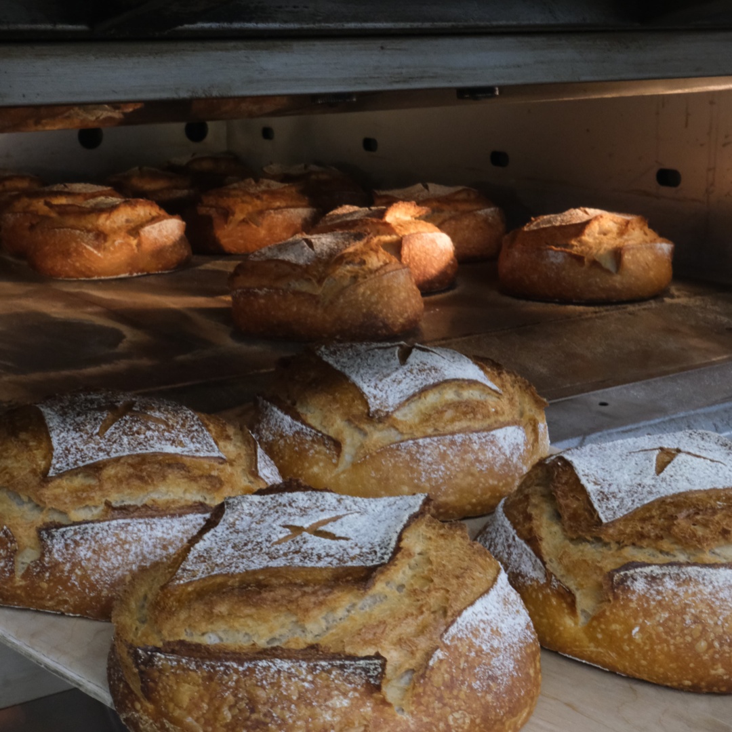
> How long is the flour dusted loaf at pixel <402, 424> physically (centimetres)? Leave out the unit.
24.0
